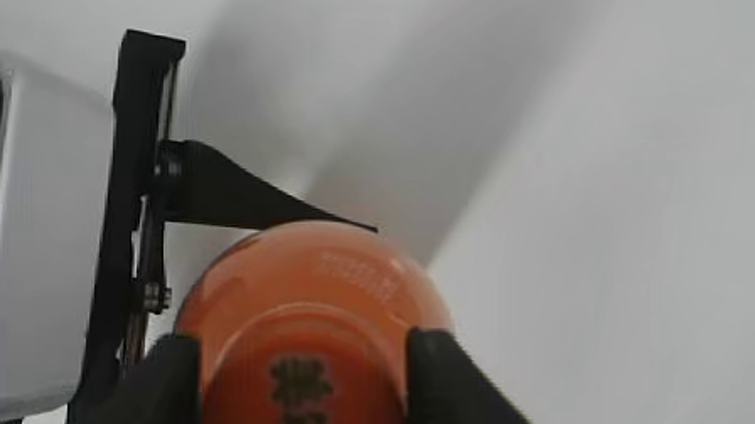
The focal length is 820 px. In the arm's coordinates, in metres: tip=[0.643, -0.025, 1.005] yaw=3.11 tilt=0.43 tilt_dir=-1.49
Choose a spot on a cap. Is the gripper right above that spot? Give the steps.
Cap: pixel (302, 419)
Spot straight below the gripper: (306, 399)
Error right in the image ≈ -0.001 m
Error up in the image ≈ -0.001 m
Image right, in the arm's axes = (cos(yaw), sin(yaw)) = (cos(3.11), sin(3.11)) = (-1.000, 0.032)
Image up, in the arm's axes = (-sin(yaw), cos(yaw)) = (-0.032, -1.000)
Move = error right × image right + error up × image up = -0.001 × (-1.000, 0.032) + (-0.001) × (-0.032, -1.000) = (0.001, 0.001) m
Target = tip + move = (0.643, -0.025) + (0.001, 0.001) = (0.644, -0.024) m
Length of the move = √(0.001² + 0.001²) = 0.001 m
Lined up (within 0.02 m)? 0.001 < 0.02, so yes
